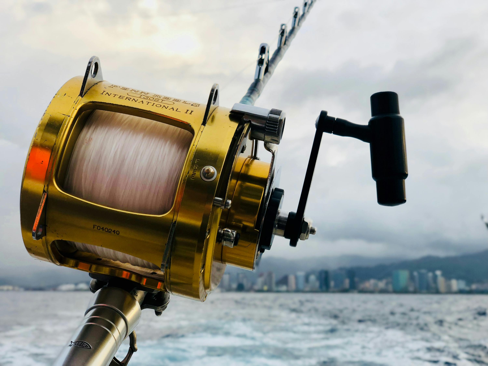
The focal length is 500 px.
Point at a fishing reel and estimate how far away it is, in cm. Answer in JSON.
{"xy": [205, 185], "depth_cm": 35.5}
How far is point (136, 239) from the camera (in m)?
0.360
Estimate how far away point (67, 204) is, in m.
0.364
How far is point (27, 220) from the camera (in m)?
0.366
